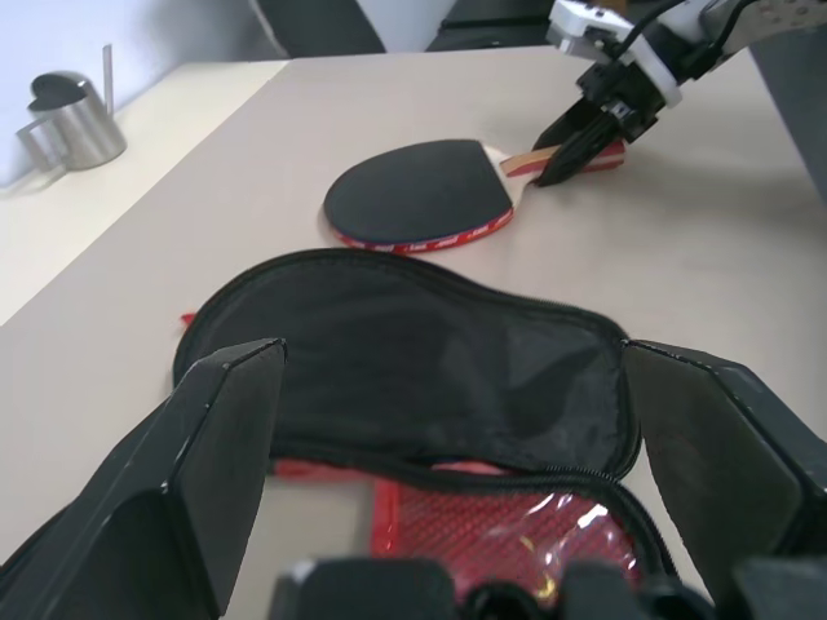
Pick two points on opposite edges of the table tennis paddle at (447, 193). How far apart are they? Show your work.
Actual size ≈ 16.6 cm
Opposite edges: (325, 211), (530, 182)
Size in pixels = √((530 − 325)² + (211 − 182)²) = 207 px
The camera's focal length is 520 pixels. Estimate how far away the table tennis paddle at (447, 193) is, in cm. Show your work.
Distance from the camera = focal length × actual size / size in pixels = 520 × 16.6 / 207 = 41.7 cm
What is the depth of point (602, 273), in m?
0.34
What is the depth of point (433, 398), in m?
0.28
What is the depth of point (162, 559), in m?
0.06
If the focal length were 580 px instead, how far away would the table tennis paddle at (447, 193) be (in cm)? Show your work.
Distance from the camera = focal length × actual size / size in pixels = 580 × 16.6 / 207 = 46.5 cm
